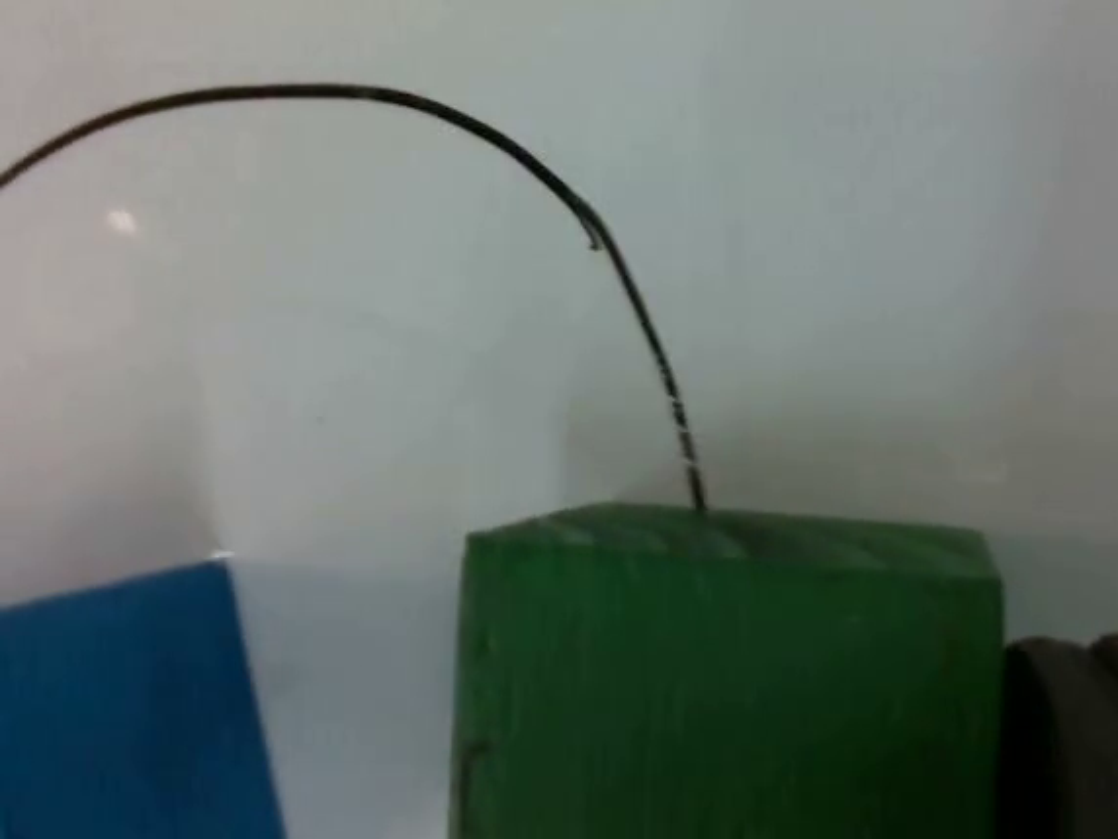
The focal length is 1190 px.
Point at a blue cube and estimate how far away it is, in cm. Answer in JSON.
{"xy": [118, 710], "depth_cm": 14.4}
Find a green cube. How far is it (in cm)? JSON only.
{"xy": [724, 685], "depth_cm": 10.7}
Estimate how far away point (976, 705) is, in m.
0.104
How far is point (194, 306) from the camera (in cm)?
17.6
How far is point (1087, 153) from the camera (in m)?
0.146
